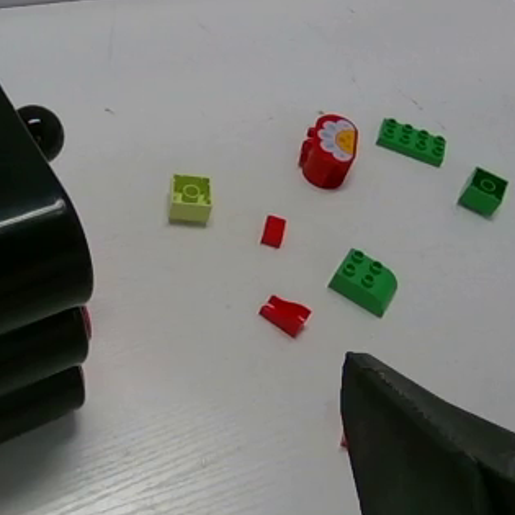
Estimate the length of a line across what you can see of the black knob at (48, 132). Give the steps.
Actual span: about 2.7 cm
Endpoints: (31, 105), (60, 151)
Span in pixels = sqrt((60 - 31)^2 + (151 - 105)^2) = 54 px
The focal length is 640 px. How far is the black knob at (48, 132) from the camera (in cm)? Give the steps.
Depth = focal length * actual span / span in pixels = 640 * 2.7 / 54 = 32.0 cm
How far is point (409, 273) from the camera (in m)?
0.523
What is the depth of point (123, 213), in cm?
51.0
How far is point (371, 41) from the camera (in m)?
0.709
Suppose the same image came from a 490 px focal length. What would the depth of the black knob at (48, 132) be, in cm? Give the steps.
Depth = focal length * actual span / span in pixels = 490 * 2.7 / 54 = 24.5 cm
